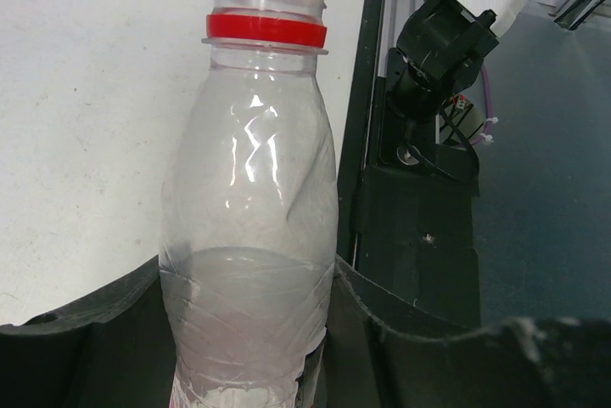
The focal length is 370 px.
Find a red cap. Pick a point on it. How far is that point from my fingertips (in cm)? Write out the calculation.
Where the fingertips would meet: at (251, 250), depth: about 14.9 cm
Red cap: at (227, 25), depth: about 8.5 cm
Forward = object depth - fingertip depth = 8.5 - 14.9 = -6.4 cm
Right of the fingertips: about -0.3 cm
Down from the fingertips: about -5.9 cm
Total distance = sqrt(forward^2 + right^2 + down^2) = sqrt((-6.4)^2 + (-0.3)^2 + (-5.9)^2) = 8.7 cm
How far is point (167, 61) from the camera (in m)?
0.483
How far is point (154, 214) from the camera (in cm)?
39.4
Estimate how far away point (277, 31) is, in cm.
8.3
